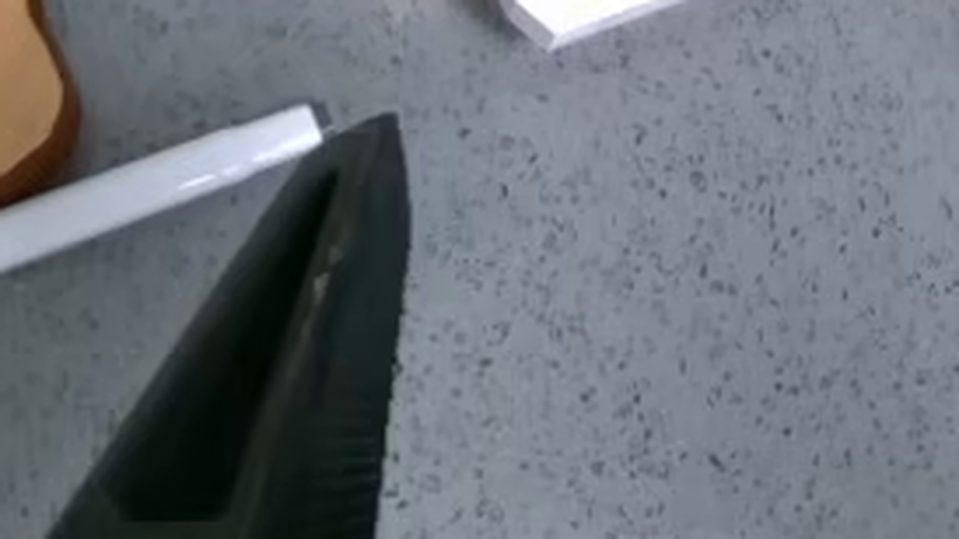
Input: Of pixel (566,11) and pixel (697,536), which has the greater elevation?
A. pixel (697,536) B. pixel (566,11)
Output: B. pixel (566,11)
